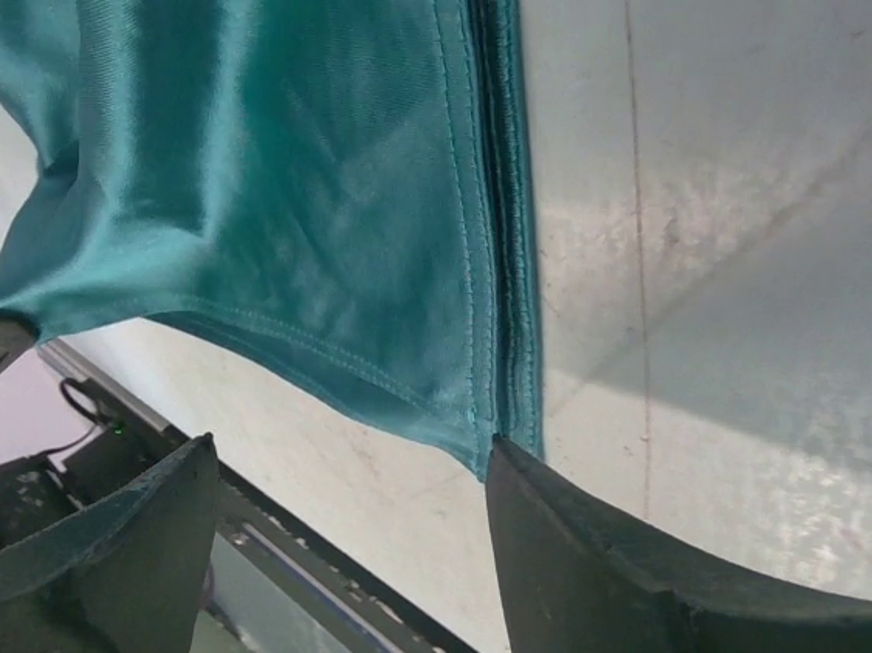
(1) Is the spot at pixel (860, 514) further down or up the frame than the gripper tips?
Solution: down
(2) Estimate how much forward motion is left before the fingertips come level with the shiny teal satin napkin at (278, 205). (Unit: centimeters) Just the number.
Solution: 7.7
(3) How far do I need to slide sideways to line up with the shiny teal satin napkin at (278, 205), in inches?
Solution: 0.8 to the left
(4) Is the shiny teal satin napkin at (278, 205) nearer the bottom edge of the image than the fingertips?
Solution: no
